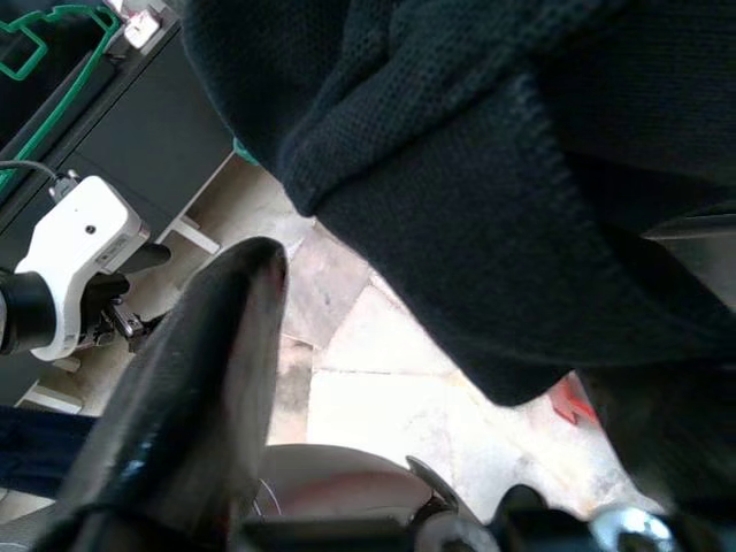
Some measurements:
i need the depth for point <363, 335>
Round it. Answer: Around 37 inches.
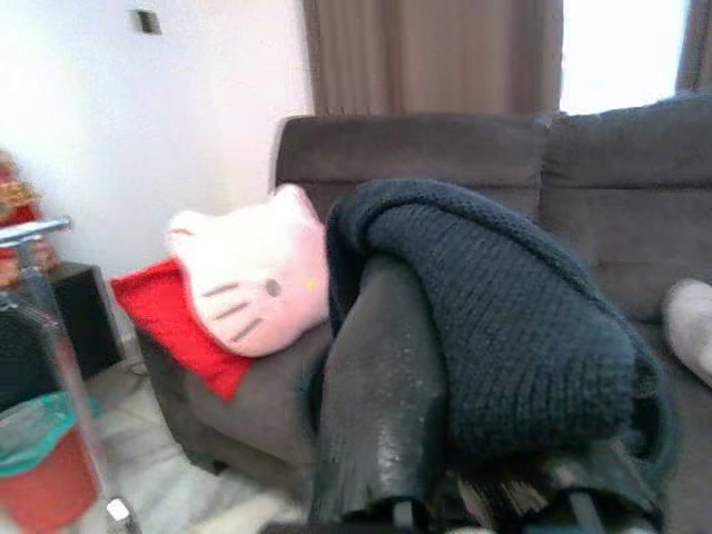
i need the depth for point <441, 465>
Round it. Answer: Around 3 inches.
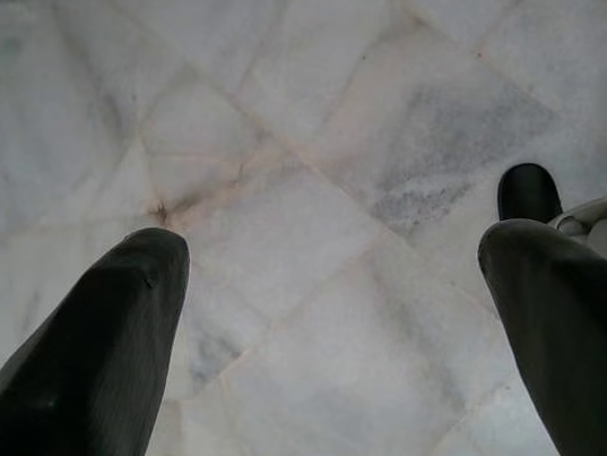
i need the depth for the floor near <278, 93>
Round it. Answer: Around 26 inches.
